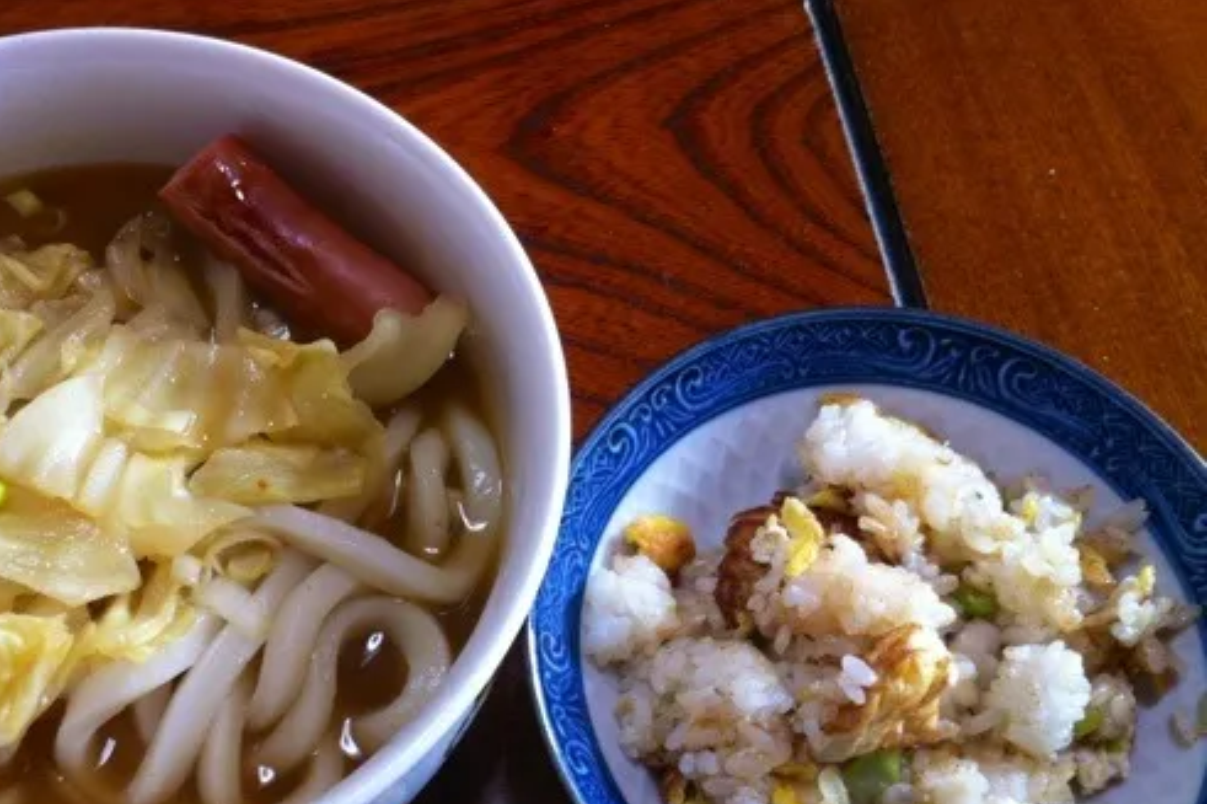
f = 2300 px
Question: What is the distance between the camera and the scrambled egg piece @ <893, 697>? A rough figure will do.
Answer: 0.47 metres

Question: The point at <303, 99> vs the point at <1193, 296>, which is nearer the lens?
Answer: the point at <303, 99>

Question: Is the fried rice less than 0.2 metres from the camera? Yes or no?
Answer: no

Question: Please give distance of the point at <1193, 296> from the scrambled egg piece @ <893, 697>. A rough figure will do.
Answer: 0.14 metres

